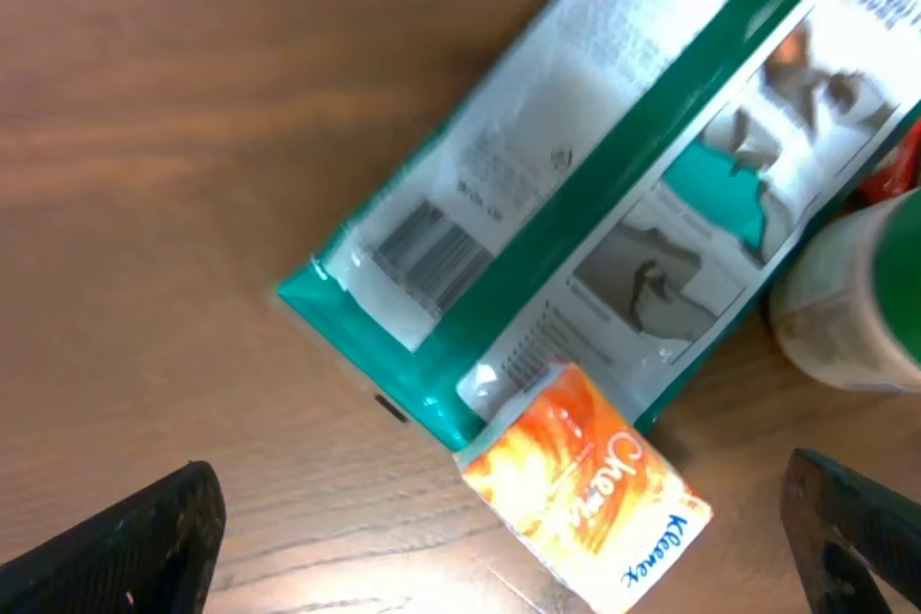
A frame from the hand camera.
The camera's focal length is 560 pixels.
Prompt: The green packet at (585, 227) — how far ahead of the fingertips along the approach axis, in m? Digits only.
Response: 0.124

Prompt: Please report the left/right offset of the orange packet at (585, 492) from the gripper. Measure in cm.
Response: 2.9 right

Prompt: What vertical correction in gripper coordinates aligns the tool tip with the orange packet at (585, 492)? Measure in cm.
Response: 5.4 down

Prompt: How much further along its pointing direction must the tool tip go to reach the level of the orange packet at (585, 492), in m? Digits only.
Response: 0.062

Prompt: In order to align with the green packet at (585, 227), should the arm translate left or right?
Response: right

